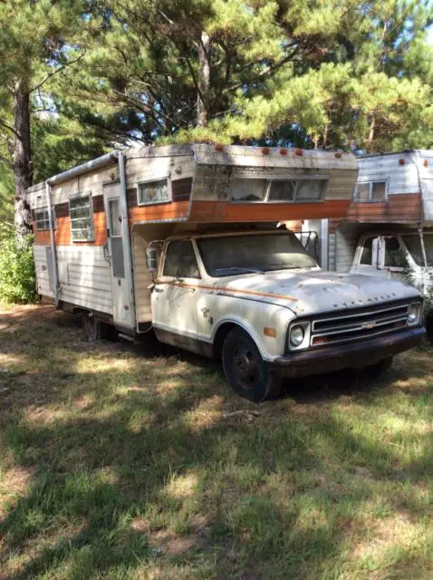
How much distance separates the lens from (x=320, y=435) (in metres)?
4.08

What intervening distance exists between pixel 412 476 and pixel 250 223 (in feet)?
12.1

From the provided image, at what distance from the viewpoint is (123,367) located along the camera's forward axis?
21.2 feet

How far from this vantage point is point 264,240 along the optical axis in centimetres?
621

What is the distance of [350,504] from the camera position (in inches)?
124

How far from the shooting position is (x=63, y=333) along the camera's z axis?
28.7ft

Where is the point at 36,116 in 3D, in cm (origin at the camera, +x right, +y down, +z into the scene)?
(-517, -499, 1544)

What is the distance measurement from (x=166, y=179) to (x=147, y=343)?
2610 mm

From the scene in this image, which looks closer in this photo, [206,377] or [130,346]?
[206,377]

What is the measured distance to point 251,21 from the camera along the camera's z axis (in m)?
9.93

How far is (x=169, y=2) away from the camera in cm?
1011

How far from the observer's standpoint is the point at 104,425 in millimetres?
4531

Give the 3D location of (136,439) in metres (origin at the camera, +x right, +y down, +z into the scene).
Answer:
(-0.63, 1.17, 4.20)

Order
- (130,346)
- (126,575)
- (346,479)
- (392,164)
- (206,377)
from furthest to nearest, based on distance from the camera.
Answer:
(392,164), (130,346), (206,377), (346,479), (126,575)

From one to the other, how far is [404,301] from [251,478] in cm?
255

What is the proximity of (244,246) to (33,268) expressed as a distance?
7.46 meters

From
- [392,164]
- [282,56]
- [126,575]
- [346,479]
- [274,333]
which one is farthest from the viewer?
[282,56]

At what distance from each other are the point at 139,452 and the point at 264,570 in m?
1.55

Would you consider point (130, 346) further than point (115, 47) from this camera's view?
No

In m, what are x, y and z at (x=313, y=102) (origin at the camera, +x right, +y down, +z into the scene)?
(1.92, -3.68, 10.57)

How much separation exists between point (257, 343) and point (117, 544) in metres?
2.17

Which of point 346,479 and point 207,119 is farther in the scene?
point 207,119

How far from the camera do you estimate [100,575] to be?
2.65 m
